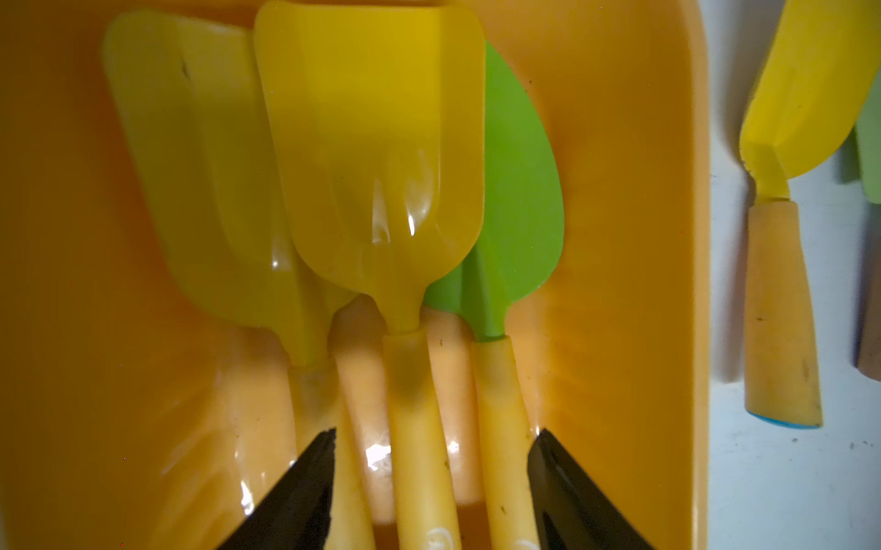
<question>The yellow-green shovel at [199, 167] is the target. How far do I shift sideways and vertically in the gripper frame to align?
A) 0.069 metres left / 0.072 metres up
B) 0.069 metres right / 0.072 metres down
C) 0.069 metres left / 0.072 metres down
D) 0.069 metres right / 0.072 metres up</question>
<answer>A</answer>
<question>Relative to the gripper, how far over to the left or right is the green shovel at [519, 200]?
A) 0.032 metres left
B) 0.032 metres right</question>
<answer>B</answer>
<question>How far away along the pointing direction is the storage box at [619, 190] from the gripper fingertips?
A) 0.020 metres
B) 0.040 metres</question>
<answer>B</answer>
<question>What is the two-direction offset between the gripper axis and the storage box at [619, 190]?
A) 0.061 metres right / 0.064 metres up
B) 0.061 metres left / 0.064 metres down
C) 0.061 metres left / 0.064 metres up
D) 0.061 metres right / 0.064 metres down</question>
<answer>A</answer>
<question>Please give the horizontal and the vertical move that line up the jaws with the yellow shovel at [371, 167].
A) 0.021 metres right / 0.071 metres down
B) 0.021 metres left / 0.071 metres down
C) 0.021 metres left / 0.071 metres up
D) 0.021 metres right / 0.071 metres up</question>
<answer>C</answer>
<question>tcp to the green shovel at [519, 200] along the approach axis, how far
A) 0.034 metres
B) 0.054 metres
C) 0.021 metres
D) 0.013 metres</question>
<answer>B</answer>
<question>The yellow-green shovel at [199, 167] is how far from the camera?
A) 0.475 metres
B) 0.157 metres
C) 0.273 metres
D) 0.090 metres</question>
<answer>D</answer>
